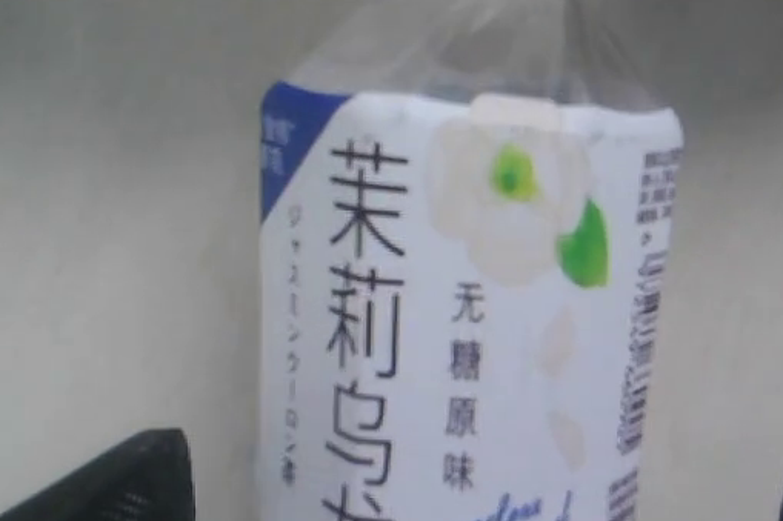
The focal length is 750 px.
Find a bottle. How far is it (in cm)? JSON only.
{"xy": [469, 160], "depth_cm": 9.1}
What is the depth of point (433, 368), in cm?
9.7
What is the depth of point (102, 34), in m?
0.150
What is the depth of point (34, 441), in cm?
17.5
